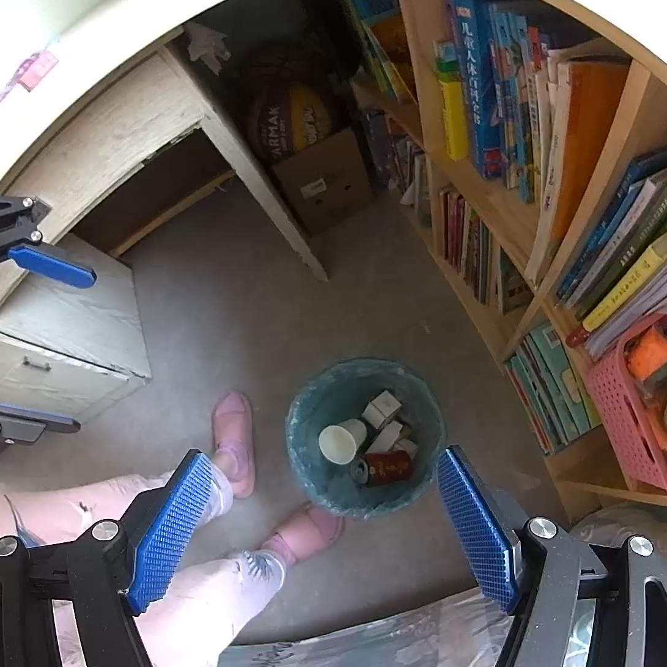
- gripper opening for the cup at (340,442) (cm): 7.3
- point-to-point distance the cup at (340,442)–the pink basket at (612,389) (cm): 46.8
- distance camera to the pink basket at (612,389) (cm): 30.1
